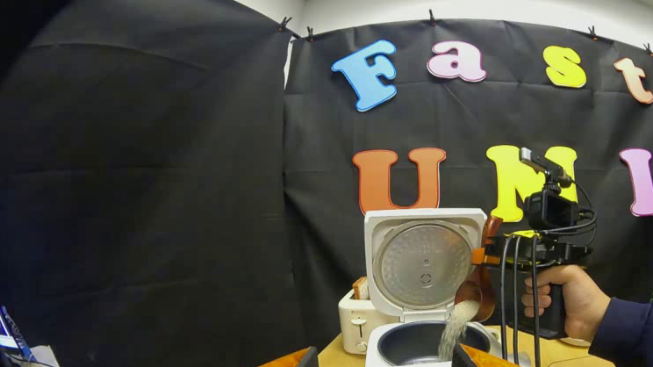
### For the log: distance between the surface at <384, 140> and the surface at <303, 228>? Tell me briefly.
Estimated: 46.9 centimeters.

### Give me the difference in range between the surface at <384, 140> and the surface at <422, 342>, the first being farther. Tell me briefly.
Something like 57.2 centimeters.

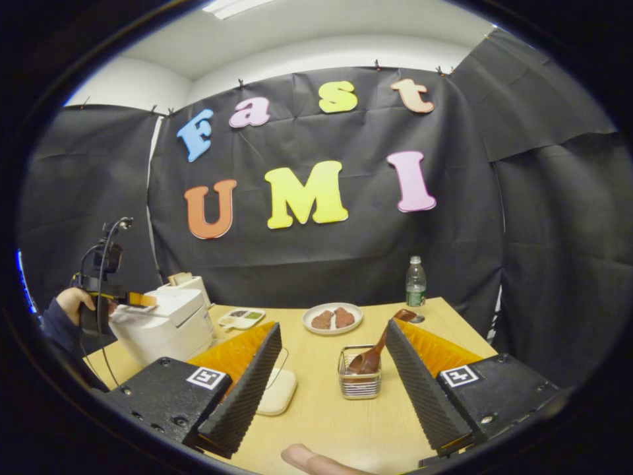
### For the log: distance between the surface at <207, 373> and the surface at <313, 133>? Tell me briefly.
Estimated: 104.0 centimeters.

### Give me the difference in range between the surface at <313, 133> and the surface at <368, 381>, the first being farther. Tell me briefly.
Something like 62.2 centimeters.

